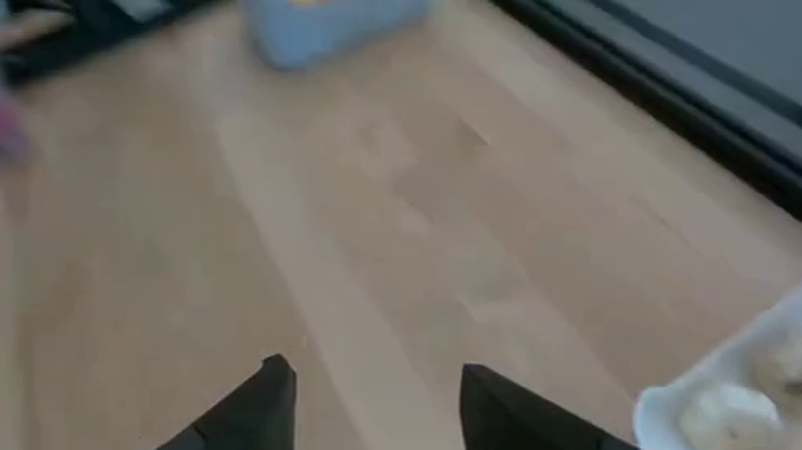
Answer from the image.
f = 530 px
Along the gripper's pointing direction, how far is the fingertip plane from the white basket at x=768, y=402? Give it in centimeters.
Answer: 10.5
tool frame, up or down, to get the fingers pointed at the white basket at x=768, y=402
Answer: down
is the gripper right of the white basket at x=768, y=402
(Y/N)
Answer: N
